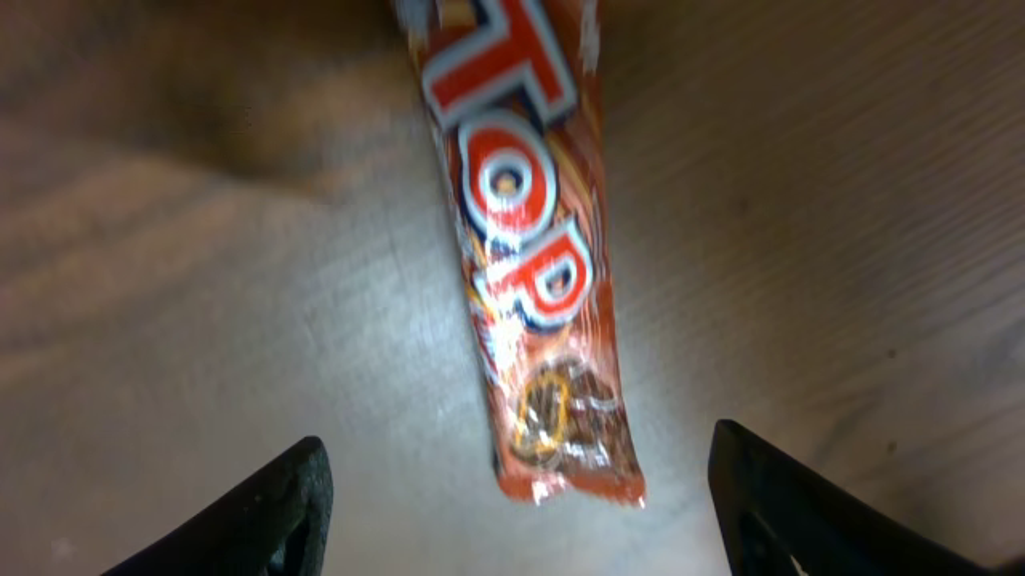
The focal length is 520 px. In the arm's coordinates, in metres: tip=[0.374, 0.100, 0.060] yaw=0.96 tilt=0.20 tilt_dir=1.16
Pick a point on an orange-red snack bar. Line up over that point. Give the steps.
Orange-red snack bar: at (503, 53)
Going straight down, the gripper lands at: (470, 338)
Offset right in the image ≈ 0.008 m
Offset up in the image ≈ 0.073 m
Image right, in the arm's axes = (cos(yaw), sin(yaw)) = (cos(0.96), sin(0.96)) = (0.574, 0.819)
Image up, in the arm's axes = (-sin(yaw), cos(yaw)) = (-0.819, 0.574)
Move = offset right · image right + offset up · image up = 0.008 · (0.574, 0.819) + 0.073 · (-0.819, 0.574) = (-0.055, 0.048) m
Target = tip + move = (0.374, 0.100) + (-0.055, 0.048) = (0.319, 0.148) m
Length of the move = √((-0.055)² + 0.048²) = 0.073 m
Lined up to begin with (within 0.02 m)? 0.073 ≥ 0.02, so no
